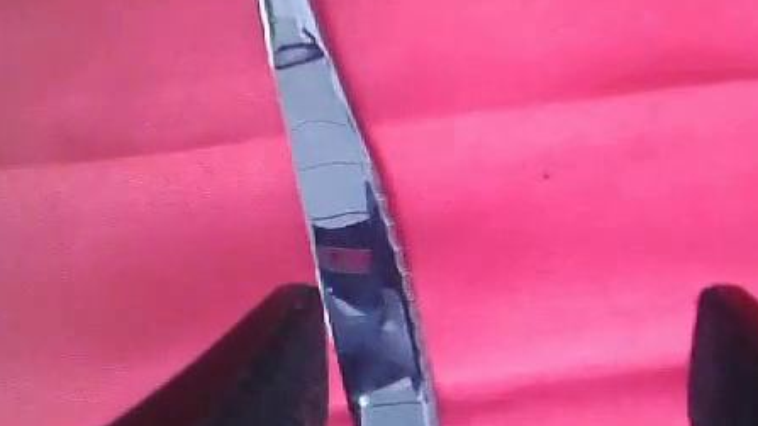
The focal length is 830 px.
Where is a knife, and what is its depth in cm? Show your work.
Pixel: (370, 314)
Edge pixels: (293, 150), (360, 133)
Size in the image = √((360 - 293)² + (150 - 133)²) = 69 px
Real size ≈ 1.4 cm
Distance from the camera = focal length · real size / size in the image = 830 · 1.4 / 69 = 16.8 cm
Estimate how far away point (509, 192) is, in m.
0.16
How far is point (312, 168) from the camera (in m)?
0.16
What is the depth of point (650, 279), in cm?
16.0
